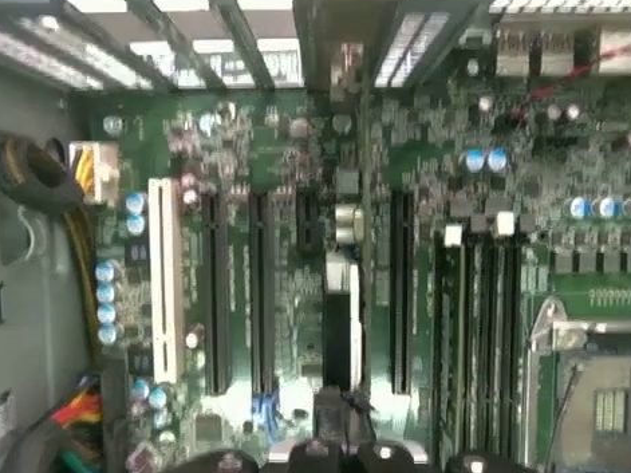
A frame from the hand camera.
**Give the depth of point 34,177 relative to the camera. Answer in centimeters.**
That's 17.5 cm.

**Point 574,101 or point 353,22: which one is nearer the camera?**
Point 353,22 is in front.

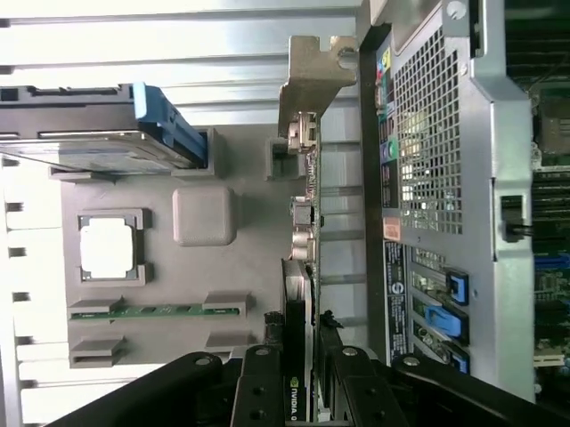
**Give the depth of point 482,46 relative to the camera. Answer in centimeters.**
That's 16.1 cm.

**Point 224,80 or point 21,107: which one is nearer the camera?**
Point 21,107 is in front.

